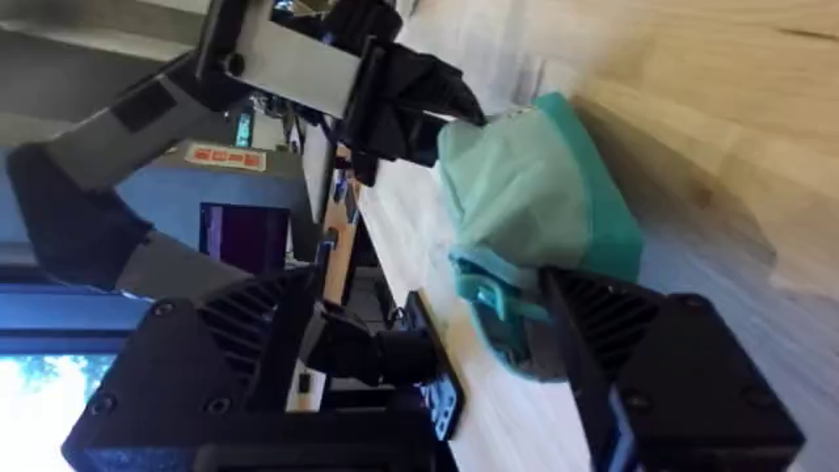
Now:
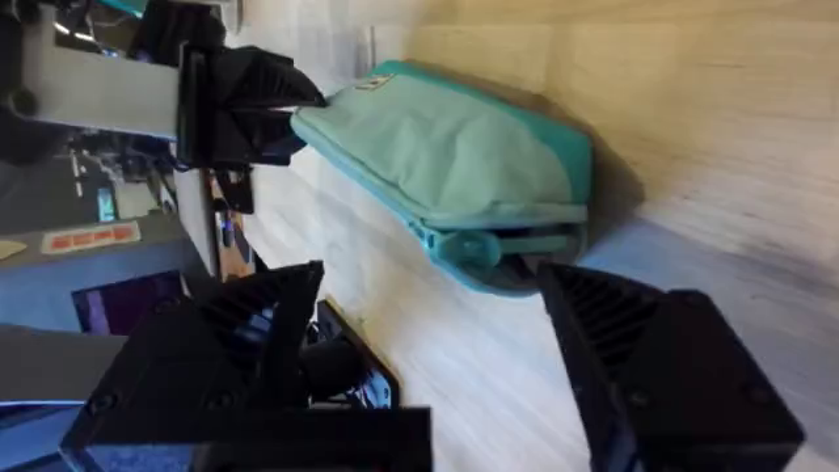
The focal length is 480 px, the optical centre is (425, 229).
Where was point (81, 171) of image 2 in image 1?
hidden
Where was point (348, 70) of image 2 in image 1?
[506, 91]
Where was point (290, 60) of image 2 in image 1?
[460, 73]
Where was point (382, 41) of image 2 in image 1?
[549, 76]
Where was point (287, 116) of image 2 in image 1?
[441, 124]
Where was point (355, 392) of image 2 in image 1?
[421, 389]
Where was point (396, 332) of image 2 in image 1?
[475, 346]
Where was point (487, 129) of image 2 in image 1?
moved
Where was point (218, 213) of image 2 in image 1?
[337, 169]
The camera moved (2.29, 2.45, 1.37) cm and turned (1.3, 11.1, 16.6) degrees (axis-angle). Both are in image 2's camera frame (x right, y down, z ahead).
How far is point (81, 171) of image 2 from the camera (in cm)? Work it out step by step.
Match in image 1: hidden, so can't triangulate
Depth by eye ~ 520.2 cm
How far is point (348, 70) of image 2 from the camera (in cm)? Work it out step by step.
Match in image 1: (506, 91)
Lens distortion: small
Corrected for the turn = (506, 91) rotated by (-1.3, -11.1, -16.6) degrees = (373, 100)
Shift in y = 100 - 70 = 30 px
Pixels from centre = 100 - 229 = -129 px
Depth = (focal length * move down - pixels from centre * move ahead) / shift = (480 * 2.45 - (-129) * 1.37) / 30 = (1176 - (-176.73)) / 30 = 1352.73 / 30 = 45.1 cm
